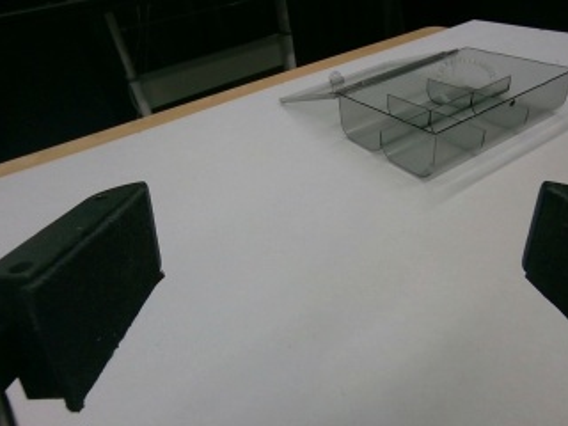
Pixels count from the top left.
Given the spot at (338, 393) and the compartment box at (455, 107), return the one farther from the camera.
The compartment box at (455, 107).
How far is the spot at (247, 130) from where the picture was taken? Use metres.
0.447 metres.
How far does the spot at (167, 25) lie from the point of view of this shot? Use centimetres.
192.0 centimetres.
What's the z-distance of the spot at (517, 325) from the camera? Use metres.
0.197 metres.
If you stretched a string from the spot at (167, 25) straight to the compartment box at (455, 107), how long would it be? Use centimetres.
187.9 centimetres.
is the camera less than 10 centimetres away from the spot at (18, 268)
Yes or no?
Yes.
